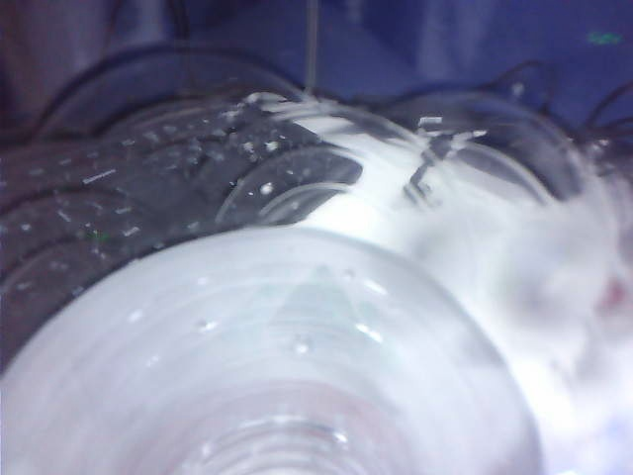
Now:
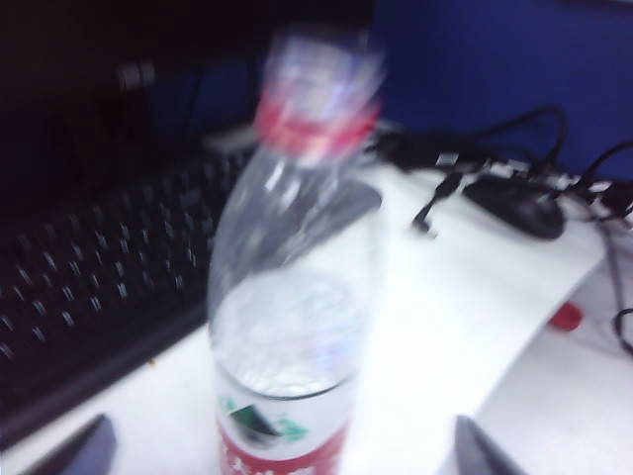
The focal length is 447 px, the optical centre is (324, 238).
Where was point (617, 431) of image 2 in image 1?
out of view
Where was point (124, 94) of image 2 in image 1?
out of view
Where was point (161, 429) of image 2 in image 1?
out of view
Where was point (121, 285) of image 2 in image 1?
out of view
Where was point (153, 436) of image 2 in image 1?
out of view
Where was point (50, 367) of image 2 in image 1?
out of view
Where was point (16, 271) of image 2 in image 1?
out of view
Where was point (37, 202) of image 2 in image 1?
out of view
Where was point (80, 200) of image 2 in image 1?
out of view
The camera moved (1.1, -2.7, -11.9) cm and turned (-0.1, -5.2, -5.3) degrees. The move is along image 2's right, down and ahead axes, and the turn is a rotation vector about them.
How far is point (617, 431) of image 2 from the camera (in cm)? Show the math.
Match in image 1: out of view, so can't triangulate
Estimated depth ≈ 37.6 cm
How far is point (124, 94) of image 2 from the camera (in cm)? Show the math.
Match in image 1: out of view, so can't triangulate
Estimated depth ≈ 39.1 cm
